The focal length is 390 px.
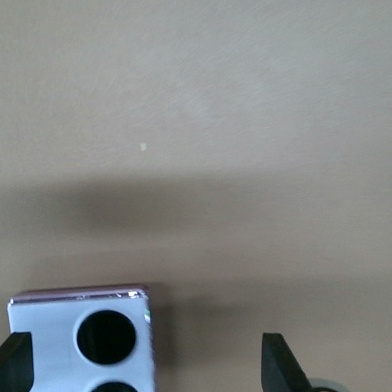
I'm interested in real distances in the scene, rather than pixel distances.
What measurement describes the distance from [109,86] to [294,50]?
0.324 ft

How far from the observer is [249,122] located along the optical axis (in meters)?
0.209

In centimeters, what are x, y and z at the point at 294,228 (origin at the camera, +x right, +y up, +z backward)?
(5.4, -1.8, -21.8)

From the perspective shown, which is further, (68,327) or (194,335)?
(194,335)

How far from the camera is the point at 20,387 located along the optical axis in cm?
13.5

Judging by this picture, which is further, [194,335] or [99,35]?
[194,335]

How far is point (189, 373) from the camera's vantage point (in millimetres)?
226

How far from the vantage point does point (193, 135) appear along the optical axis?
0.680 ft

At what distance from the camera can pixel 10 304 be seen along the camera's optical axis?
0.649 ft

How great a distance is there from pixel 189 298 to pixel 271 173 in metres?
0.083

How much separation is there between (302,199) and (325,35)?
8.7 centimetres

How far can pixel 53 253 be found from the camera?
211 millimetres

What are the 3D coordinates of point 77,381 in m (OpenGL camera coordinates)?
(-0.064, -0.101, -0.205)

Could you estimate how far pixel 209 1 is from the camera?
0.652ft

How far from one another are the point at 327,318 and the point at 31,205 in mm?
178

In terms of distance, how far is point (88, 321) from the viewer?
201 mm

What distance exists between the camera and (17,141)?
0.658 ft

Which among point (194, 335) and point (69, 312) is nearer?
point (69, 312)

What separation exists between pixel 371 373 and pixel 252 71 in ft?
0.612

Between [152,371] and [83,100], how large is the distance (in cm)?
15.0

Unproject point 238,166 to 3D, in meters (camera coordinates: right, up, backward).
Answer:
(0.023, 0.016, -0.211)
